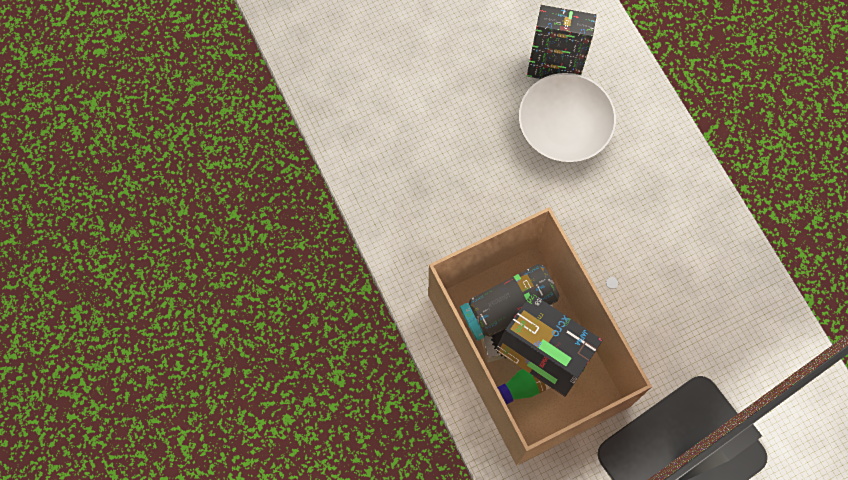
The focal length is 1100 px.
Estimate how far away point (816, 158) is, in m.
2.852
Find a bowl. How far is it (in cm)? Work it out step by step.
Position in the image: (567, 117)
Endpoints: (519, 117), (615, 117)
Span in pixels = 615 − 519 = 96 px
True span ≈ 15.8 cm
Distance = focal length × true span ÷ span in pixels = 1100 × 15.8 ÷ 96 = 181.0 cm
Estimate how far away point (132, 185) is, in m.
2.821
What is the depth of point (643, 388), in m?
1.536
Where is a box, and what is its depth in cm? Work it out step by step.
Position in the image: (560, 42)
Endpoints: (533, 40), (588, 50)
Span in pixels = √((588 − 533)² + (50 − 40)²) = 56 px
True span ≈ 8.9 cm
Distance = focal length × true span ÷ span in pixels = 1100 × 8.9 ÷ 56 = 174.8 cm
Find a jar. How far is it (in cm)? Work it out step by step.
Position in the image: (507, 301)
Endpoints: (468, 323), (552, 280)
Span in pixels = √((552 − 468)² + (323 − 280)²) = 94 px
True span ≈ 13.8 cm
Distance = focal length × true span ÷ span in pixels = 1100 × 13.8 ÷ 94 = 161.5 cm
